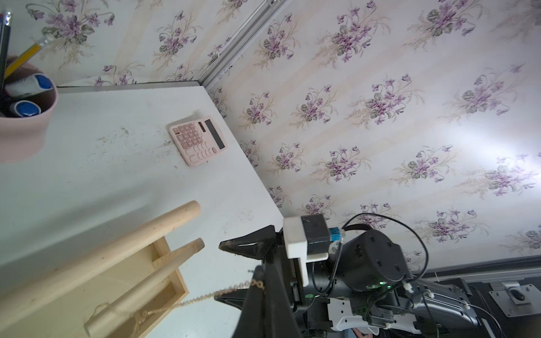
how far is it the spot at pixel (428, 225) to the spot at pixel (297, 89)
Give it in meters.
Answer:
~0.635 metres
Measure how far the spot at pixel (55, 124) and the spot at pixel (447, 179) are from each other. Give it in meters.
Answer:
~0.984 metres
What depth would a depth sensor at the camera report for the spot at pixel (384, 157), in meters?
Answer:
~0.636 metres
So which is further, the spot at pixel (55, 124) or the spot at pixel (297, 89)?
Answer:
the spot at pixel (297, 89)
